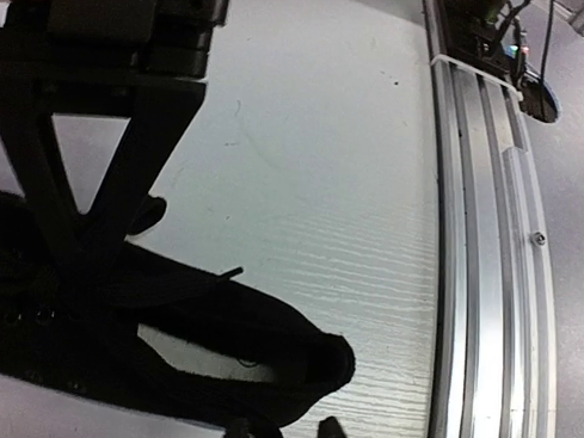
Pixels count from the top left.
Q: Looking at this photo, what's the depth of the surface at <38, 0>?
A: roughly 74 millimeters
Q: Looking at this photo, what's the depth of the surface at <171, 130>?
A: roughly 113 millimeters
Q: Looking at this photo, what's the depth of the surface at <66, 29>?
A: roughly 78 millimeters
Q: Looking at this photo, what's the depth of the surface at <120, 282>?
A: roughly 143 millimeters
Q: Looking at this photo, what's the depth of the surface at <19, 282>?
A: roughly 134 millimeters
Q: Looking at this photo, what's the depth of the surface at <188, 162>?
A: roughly 236 millimeters
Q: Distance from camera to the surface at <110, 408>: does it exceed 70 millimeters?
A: yes
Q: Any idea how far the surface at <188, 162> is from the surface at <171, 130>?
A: roughly 126 millimeters
